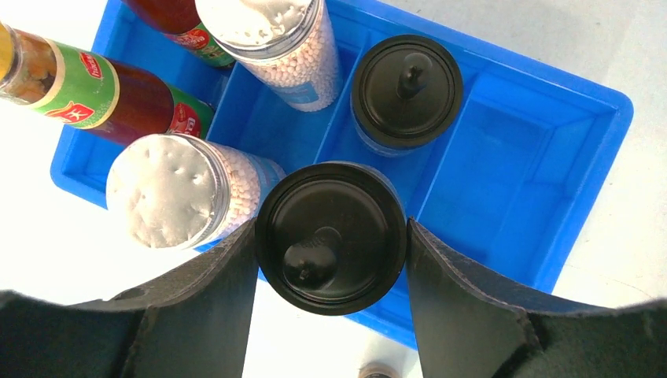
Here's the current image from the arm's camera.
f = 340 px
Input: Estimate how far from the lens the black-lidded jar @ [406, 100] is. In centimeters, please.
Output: 18.4
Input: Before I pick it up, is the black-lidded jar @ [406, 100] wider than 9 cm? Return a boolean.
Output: False
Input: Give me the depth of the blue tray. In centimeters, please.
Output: 29.0
